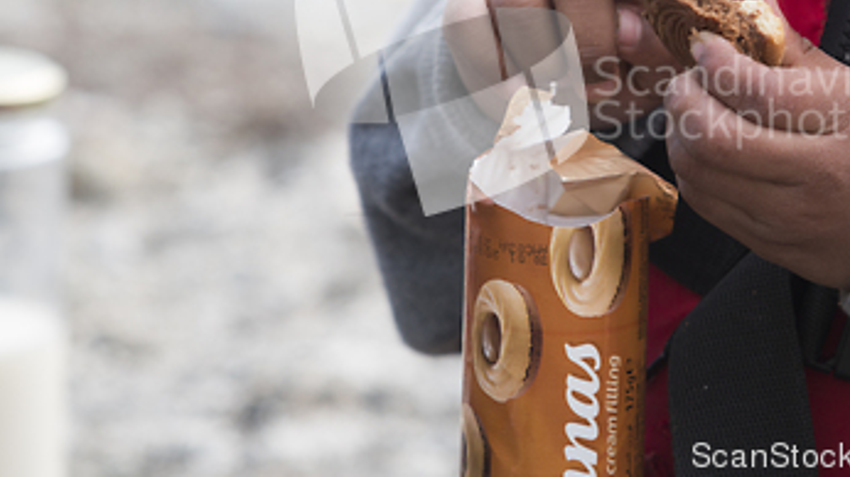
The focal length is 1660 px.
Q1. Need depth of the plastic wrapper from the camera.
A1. 50.4 centimetres

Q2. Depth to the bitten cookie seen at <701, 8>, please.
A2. 50.7 centimetres

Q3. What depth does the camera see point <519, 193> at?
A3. 51.4 centimetres

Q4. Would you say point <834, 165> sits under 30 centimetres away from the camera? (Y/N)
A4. N

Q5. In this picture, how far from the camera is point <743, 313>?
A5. 55.6 centimetres

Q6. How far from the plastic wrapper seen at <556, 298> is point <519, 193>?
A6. 3.5 centimetres

